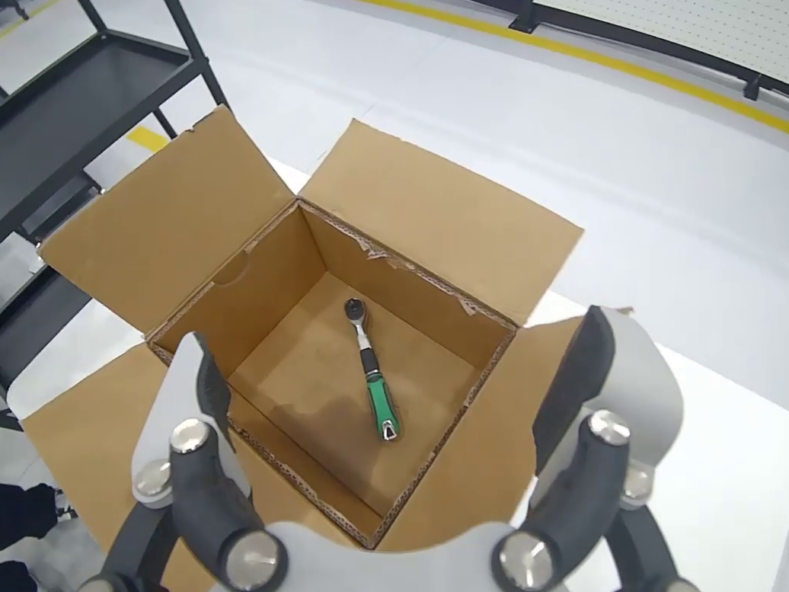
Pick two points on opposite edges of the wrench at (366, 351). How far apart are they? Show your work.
Physical span ≈ 19.5 cm
Edge pixels: (351, 298), (392, 441)
Span in the image = sqrt((392 - 351)^2 + (441 - 298)^2) = 149 px
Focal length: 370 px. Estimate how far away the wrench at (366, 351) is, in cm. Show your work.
Depth = focal length * physical span / span in the image = 370 * 19.5 / 149 = 48.4 cm
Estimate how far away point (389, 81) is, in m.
1.855
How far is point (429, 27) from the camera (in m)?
2.081
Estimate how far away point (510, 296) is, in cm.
35.5
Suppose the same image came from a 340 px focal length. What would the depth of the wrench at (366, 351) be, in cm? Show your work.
Depth = focal length * physical span / span in the image = 340 * 19.5 / 149 = 44.5 cm
